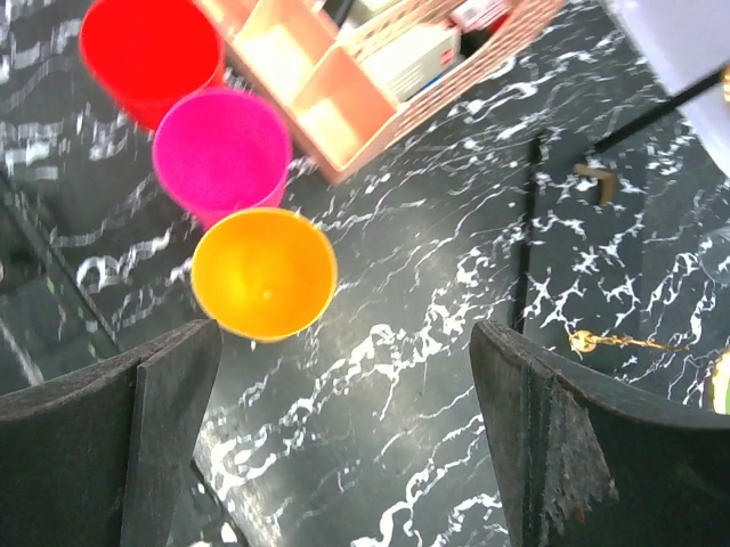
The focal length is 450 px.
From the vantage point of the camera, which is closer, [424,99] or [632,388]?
[632,388]

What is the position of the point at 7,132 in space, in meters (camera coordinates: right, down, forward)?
(-0.331, -0.134, 0.409)

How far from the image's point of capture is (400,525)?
1.380 feet

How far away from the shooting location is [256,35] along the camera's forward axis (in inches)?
17.31

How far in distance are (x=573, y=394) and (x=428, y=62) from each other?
1.416ft

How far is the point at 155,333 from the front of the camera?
40.6 cm

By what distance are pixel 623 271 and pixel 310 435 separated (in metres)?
0.38

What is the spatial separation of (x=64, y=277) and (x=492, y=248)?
0.42 metres

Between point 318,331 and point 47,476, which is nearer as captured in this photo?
point 47,476

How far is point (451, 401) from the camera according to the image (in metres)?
0.45

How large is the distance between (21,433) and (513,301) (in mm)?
467

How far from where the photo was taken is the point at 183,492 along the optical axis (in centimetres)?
39.2

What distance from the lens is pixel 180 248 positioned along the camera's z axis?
42.2 centimetres

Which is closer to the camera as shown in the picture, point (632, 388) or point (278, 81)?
point (632, 388)

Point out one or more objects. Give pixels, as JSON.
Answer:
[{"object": "orange glass", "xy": [264, 271]}]

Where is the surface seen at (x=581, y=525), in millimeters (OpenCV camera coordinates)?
(39, 45, 80)

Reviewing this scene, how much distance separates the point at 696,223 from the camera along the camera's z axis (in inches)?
21.64

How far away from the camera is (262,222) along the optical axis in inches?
11.46
